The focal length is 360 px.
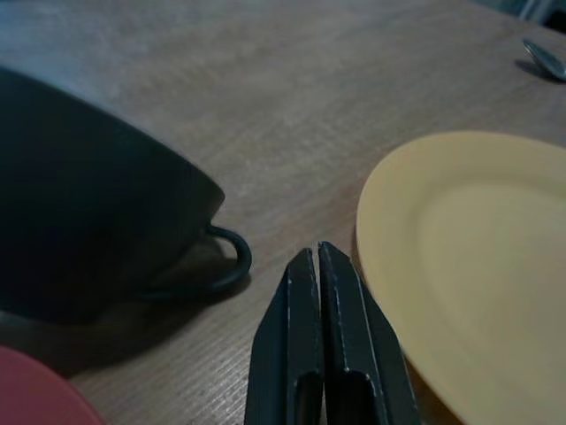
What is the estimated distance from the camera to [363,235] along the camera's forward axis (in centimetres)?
15.5

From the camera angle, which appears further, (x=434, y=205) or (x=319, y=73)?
(x=319, y=73)

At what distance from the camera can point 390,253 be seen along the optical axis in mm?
155

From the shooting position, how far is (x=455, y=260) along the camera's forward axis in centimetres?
16.9

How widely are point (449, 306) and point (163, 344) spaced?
0.114m

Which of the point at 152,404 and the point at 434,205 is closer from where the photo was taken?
the point at 152,404

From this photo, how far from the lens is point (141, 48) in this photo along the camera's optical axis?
0.291 meters

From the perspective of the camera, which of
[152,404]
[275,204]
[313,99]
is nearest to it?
[152,404]

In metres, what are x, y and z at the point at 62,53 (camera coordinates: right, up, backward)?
(-0.170, 0.121, -0.274)

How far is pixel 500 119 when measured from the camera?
0.890ft

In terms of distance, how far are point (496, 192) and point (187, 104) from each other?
7.76 inches

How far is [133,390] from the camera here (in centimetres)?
12.2

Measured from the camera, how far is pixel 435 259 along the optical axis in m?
0.167

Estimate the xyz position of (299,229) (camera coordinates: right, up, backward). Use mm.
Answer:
(6, -8, -176)

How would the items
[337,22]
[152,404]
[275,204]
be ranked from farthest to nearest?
[337,22]
[275,204]
[152,404]

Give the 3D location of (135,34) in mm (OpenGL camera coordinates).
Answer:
(-128, 152, -308)

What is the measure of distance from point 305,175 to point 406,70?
0.577 ft

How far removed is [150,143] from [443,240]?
0.461ft

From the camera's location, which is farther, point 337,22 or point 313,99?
point 337,22

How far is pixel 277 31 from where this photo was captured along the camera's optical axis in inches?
13.54

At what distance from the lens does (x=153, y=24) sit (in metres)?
0.326

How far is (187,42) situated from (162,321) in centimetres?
25.3

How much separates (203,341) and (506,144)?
0.206 meters
